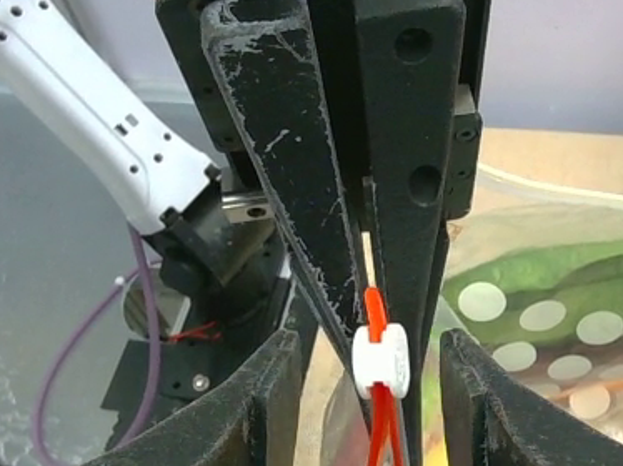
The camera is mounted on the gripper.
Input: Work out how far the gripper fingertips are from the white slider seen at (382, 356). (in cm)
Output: 0.7 centimeters
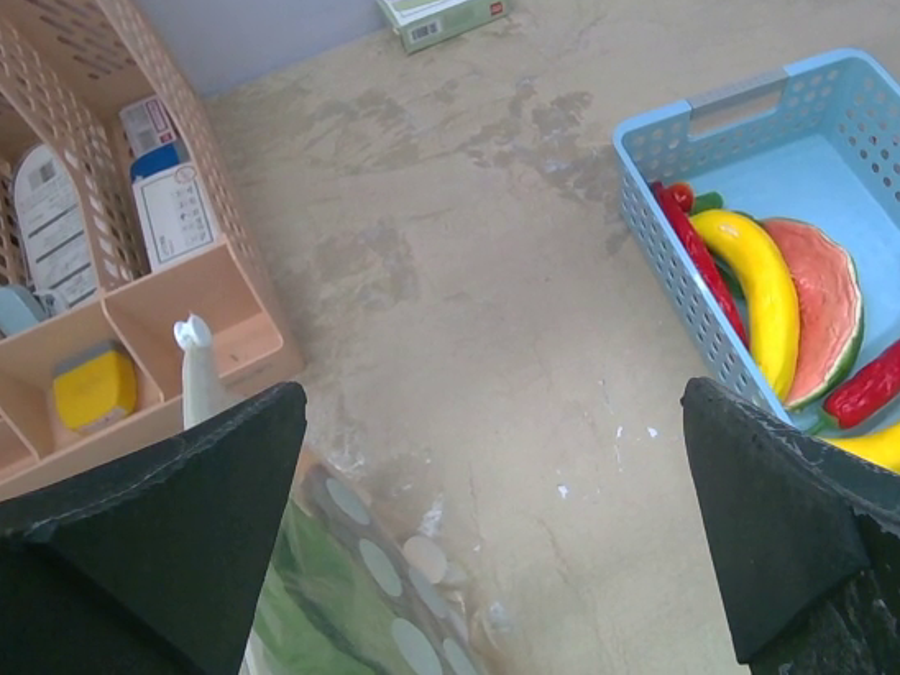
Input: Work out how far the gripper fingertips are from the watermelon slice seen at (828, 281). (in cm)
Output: 35.5 centimeters
